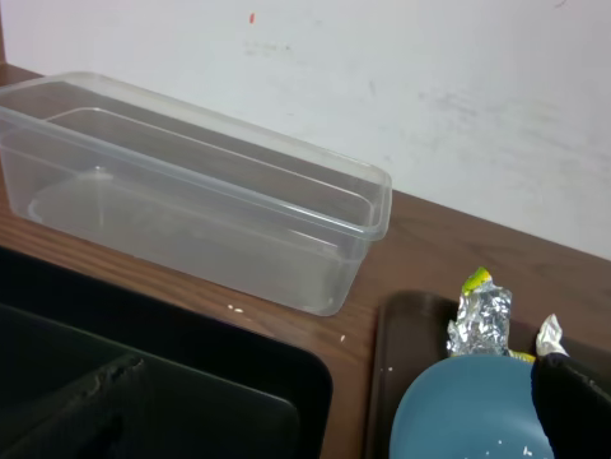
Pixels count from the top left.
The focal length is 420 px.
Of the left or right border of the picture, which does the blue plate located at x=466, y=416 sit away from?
left
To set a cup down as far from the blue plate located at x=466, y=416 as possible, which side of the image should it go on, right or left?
left
